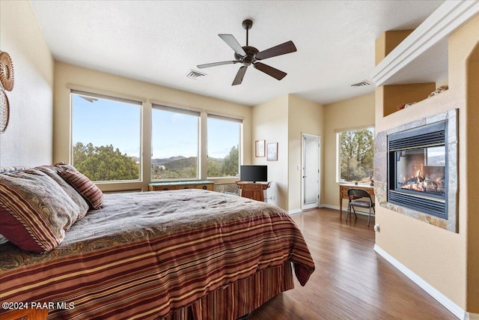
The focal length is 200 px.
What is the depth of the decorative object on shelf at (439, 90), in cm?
185.4
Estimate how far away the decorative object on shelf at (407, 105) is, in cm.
239.6
